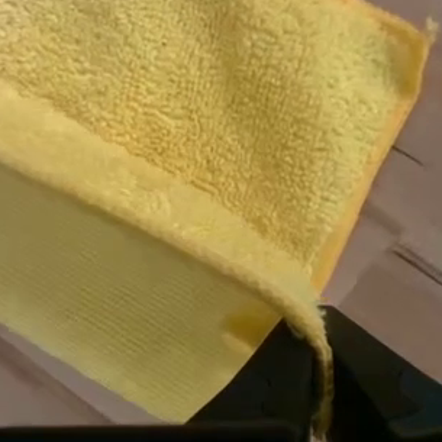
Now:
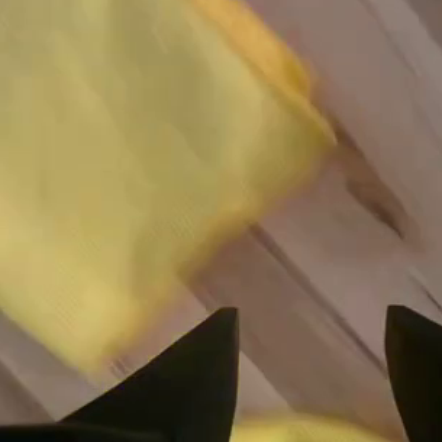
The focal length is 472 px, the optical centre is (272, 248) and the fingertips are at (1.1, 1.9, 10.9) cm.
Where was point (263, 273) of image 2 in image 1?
[415, 297]
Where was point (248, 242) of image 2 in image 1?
[386, 264]
